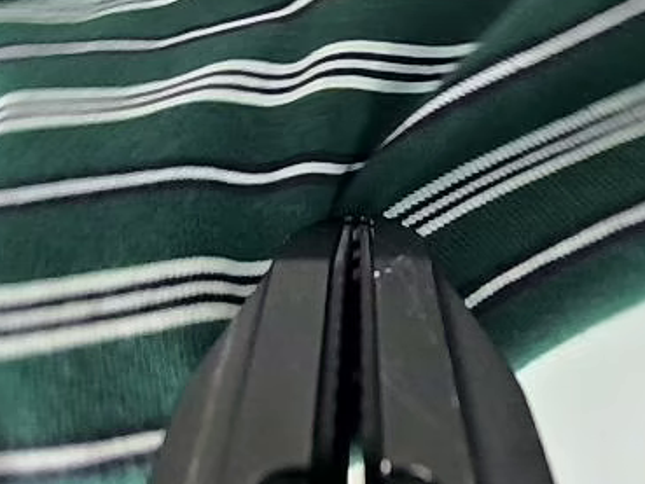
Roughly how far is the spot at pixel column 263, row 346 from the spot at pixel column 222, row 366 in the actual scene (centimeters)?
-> 0.5 cm
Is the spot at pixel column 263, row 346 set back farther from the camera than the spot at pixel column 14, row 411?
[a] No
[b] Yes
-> [a]
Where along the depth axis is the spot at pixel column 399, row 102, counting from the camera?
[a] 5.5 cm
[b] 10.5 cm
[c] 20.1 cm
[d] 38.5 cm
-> [b]
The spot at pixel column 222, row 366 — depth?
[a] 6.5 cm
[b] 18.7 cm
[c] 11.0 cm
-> [a]
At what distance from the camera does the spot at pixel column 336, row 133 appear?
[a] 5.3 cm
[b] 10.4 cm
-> [b]
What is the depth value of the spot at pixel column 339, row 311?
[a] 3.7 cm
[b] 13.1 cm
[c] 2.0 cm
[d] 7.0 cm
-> [d]
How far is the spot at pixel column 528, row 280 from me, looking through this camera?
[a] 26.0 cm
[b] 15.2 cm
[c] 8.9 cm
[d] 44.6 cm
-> [c]
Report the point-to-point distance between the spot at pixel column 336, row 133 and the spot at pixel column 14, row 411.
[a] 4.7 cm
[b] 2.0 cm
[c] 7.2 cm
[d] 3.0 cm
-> [c]
